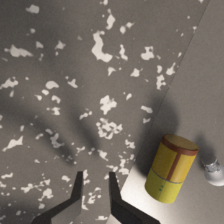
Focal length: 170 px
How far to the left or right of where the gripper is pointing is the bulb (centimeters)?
10.4cm right
